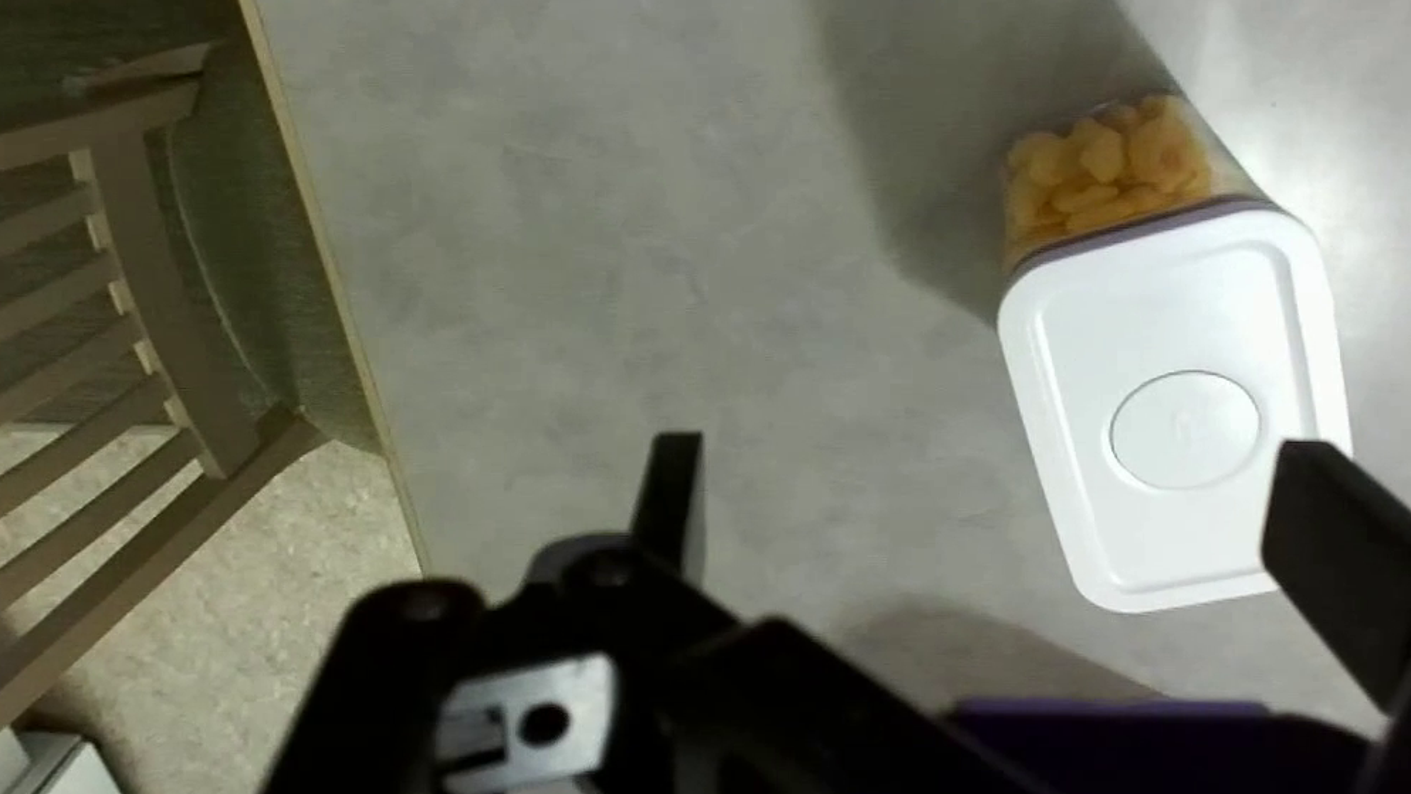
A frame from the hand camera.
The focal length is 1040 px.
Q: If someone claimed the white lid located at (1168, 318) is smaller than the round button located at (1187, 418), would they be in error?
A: yes
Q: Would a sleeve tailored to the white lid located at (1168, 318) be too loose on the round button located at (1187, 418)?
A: yes
